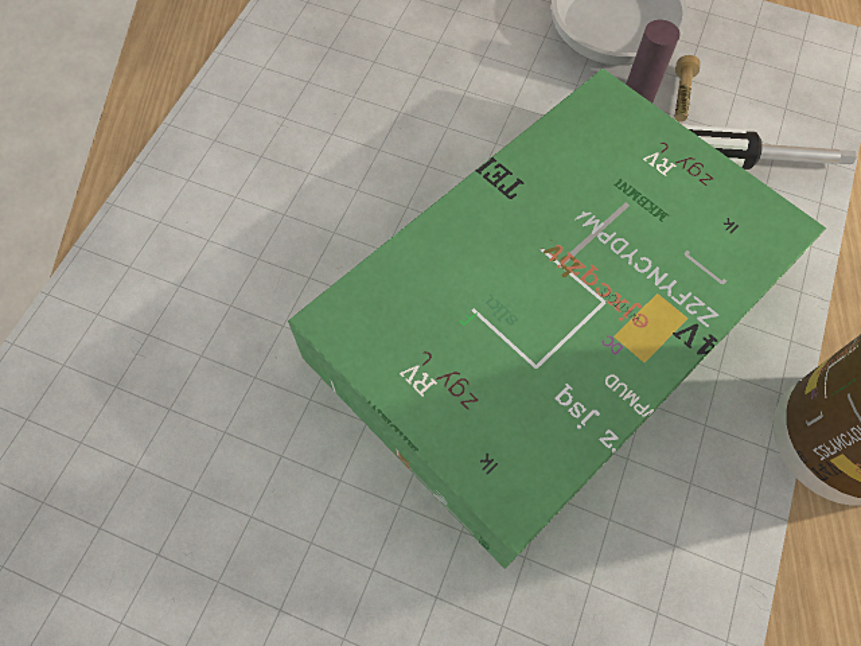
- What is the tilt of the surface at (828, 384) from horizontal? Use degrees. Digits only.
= 90
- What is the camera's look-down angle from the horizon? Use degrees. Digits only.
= 65
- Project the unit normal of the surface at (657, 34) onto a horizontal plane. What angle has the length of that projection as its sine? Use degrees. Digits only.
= 1
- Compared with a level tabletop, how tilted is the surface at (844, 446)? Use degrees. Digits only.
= 90
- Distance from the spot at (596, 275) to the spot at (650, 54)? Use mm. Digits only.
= 160
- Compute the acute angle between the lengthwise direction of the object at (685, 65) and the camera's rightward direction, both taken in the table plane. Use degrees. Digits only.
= 76
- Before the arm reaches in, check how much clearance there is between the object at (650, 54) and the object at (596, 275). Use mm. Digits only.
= 33
